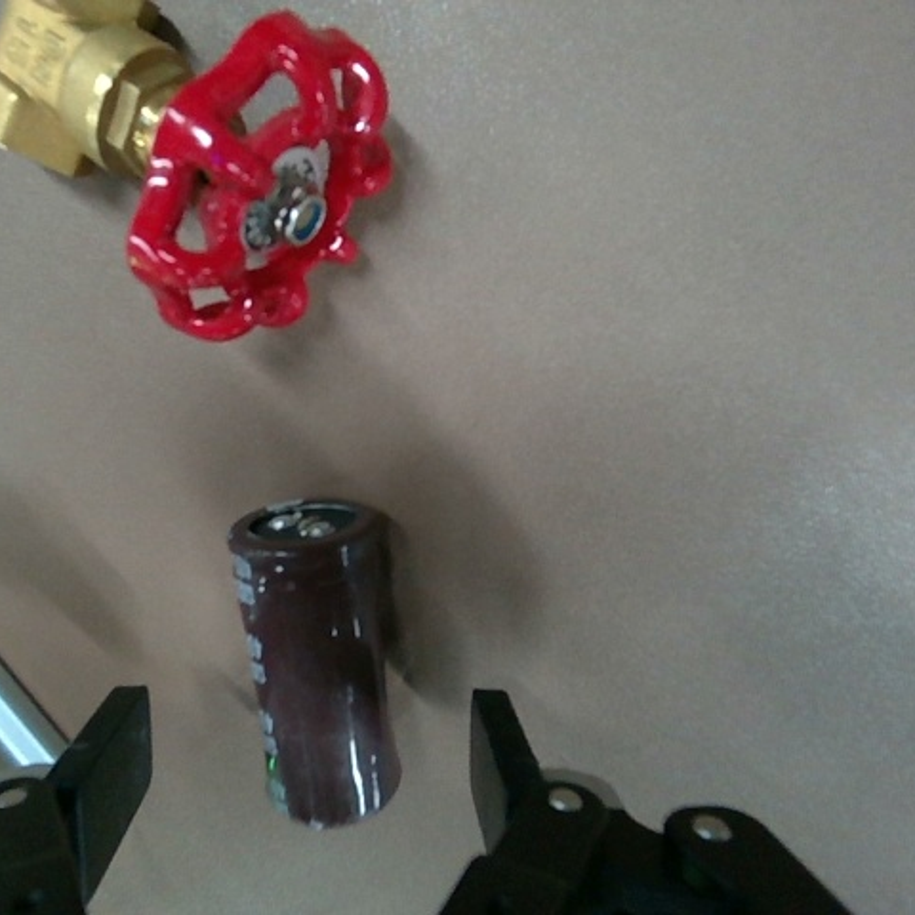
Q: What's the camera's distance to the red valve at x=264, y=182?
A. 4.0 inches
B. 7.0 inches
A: A. 4.0 inches
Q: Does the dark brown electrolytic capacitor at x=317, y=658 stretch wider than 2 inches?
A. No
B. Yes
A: A. No
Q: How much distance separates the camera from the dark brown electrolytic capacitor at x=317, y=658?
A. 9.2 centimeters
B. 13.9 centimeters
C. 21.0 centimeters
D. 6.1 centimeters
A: B. 13.9 centimeters
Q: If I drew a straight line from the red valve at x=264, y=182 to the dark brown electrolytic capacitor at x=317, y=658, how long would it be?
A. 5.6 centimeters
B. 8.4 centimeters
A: B. 8.4 centimeters
